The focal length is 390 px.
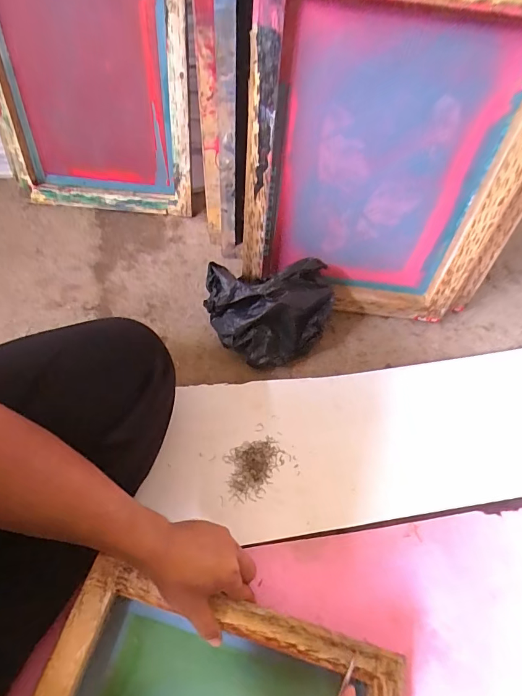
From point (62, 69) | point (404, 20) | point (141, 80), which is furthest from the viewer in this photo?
point (62, 69)

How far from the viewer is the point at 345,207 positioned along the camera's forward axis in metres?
0.620

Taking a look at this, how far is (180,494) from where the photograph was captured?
1.784 feet

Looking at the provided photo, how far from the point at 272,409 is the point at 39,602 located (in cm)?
36.9

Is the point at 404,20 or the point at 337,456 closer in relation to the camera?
the point at 404,20

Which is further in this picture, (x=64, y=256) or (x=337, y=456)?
(x=64, y=256)

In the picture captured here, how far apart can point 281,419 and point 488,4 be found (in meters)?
0.537

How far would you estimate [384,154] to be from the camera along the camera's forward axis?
548mm

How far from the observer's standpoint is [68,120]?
106.7cm

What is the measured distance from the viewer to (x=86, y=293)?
71.8 centimetres

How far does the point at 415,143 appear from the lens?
533mm

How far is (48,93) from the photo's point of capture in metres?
1.005

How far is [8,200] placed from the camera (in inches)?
31.55

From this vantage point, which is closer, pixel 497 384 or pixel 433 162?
pixel 433 162

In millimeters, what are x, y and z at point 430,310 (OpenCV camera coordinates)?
(300, -66, 701)

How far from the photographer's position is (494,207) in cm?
54.5

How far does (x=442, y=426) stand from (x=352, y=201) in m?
0.380

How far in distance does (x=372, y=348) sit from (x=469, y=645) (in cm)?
42.7

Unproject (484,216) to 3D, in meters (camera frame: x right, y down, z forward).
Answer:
(0.316, -0.186, 0.558)

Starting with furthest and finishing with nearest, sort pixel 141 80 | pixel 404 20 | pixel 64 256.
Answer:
pixel 141 80, pixel 64 256, pixel 404 20

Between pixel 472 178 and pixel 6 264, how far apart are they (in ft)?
2.650

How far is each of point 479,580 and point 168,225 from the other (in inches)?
30.81

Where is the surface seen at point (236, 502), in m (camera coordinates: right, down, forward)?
(-0.034, 0.213, 0.545)
